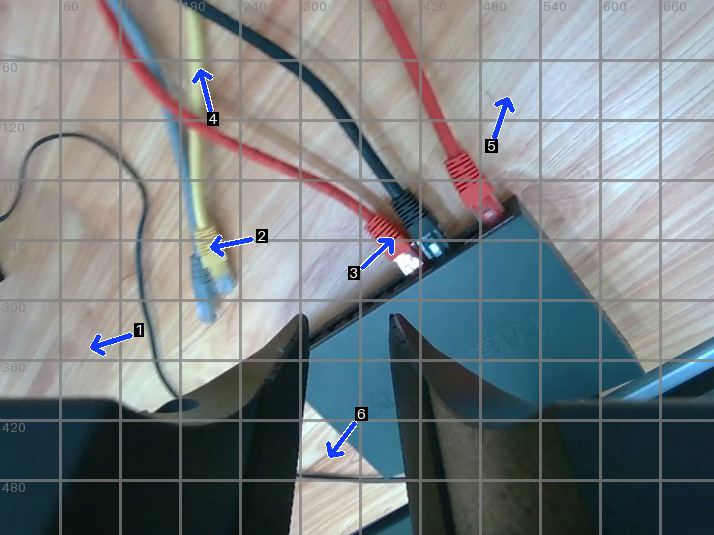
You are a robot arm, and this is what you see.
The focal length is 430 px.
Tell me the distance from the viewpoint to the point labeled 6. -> 30.7 cm
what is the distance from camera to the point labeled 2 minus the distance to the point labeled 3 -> 3.3 cm
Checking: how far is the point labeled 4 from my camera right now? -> 20.4 cm
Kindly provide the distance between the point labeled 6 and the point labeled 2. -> 17.2 cm
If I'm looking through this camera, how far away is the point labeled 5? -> 18.1 cm
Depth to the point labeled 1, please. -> 31.2 cm
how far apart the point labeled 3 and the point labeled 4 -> 12.1 cm
